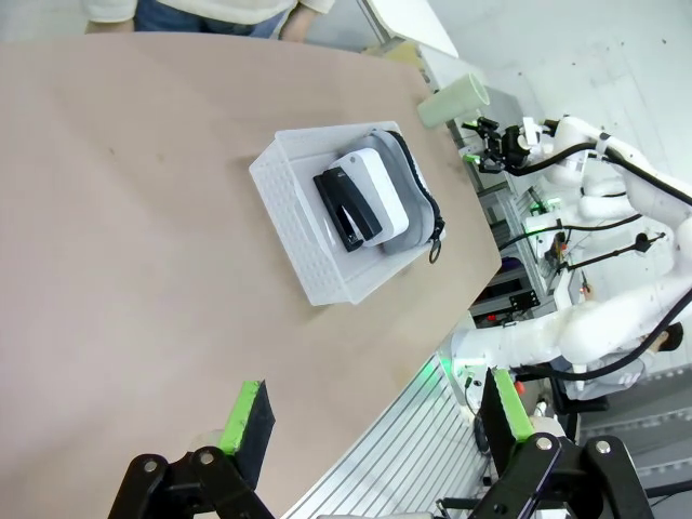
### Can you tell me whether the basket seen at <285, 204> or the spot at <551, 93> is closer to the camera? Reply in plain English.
The basket seen at <285, 204> and the spot at <551, 93> differ in depth, and the closer of them is the basket seen at <285, 204>.

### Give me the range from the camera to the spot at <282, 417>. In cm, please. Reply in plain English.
In this image, the depth of the spot at <282, 417> is roughly 41.4cm.

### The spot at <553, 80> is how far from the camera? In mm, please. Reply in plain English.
The range from the camera to the spot at <553, 80> is 2236mm.

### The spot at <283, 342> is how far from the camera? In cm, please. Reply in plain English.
The spot at <283, 342> lies at roughly 44.6cm from the camera.

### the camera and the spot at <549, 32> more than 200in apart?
No.

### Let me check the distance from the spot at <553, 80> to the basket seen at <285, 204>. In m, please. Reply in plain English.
Between the spot at <553, 80> and the basket seen at <285, 204>, the distance is 2.626m.

